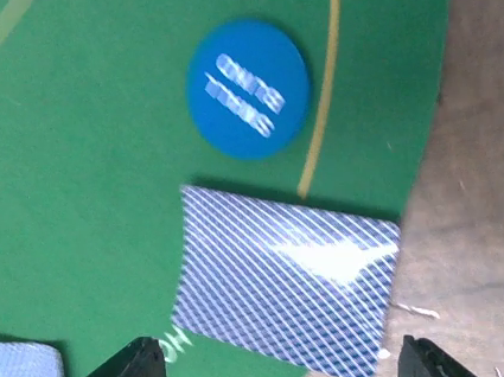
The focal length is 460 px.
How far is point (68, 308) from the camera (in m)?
0.230
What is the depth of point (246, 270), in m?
0.182
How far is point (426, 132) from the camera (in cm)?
15.3
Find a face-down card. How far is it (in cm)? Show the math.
Pixel: (288, 282)
Endpoints: (182, 267), (388, 305)
Size in pixels = sqrt((388 - 182)**2 + (305 - 267)**2) = 209 px
Physical size ~ 8.5 cm
Depth = focal length * physical size / size in pixels = 460 * 8.5 / 209 = 18.7 cm
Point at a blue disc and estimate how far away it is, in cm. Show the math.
Pixel: (250, 90)
Endpoints: (248, 20), (248, 158)
Size in pixels = 158 - 20 = 138 px
Physical size ~ 4.9 cm
Depth = focal length * physical size / size in pixels = 460 * 4.9 / 138 = 16.3 cm
